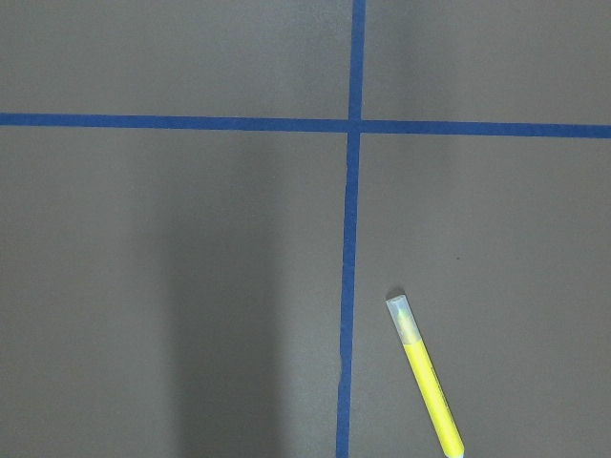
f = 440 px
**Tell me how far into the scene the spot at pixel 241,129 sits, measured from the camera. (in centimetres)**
About 35.3 centimetres

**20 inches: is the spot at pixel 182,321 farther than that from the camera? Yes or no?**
No

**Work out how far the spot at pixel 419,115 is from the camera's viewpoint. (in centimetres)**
About 34.6 centimetres

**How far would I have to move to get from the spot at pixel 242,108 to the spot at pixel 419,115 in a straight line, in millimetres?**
About 141 millimetres

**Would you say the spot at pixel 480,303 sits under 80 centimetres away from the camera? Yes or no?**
Yes

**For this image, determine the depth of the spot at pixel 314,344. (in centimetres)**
About 35.5 centimetres

